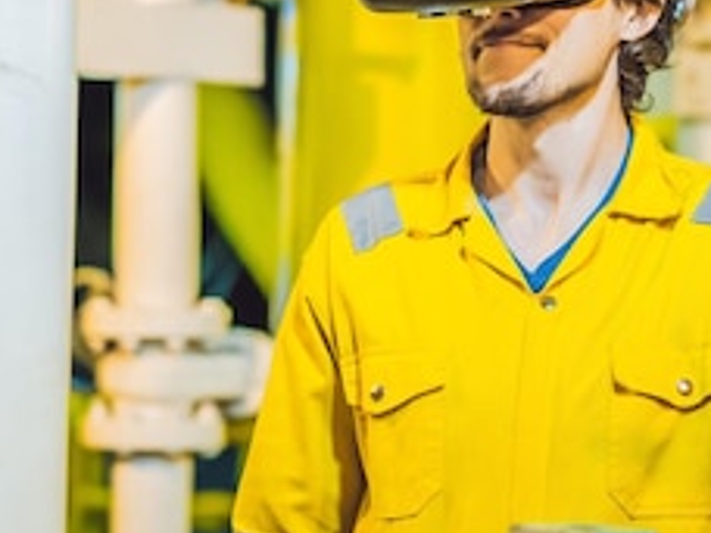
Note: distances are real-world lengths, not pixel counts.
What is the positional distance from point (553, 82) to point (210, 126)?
370 centimetres

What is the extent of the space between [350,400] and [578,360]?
0.77 ft

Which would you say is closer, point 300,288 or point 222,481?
point 300,288

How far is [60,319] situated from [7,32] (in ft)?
0.98

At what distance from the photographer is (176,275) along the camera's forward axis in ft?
13.5

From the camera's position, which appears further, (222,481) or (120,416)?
(222,481)

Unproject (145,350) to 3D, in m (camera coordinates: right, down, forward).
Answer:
(-0.33, 0.13, 4.10)

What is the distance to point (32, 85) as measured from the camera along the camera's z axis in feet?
8.64

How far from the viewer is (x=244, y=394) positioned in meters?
4.19

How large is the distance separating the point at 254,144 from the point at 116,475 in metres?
2.06

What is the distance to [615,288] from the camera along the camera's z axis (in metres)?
2.42

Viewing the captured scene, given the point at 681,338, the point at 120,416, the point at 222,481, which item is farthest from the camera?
the point at 222,481

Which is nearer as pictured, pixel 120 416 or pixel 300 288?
pixel 300 288

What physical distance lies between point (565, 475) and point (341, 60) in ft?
6.58

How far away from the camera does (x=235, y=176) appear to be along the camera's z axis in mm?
6052

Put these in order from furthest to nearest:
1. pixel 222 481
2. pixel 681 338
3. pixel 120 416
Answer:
pixel 222 481 > pixel 120 416 > pixel 681 338

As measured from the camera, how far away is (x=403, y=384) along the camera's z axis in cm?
244

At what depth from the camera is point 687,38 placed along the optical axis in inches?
190

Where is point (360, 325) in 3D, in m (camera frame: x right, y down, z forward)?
(0.00, 0.06, 2.49)

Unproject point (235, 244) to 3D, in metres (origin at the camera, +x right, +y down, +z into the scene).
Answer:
(-0.28, -0.05, 6.10)

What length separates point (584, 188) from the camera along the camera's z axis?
246cm

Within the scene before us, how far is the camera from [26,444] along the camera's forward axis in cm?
265

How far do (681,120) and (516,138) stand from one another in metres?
2.27
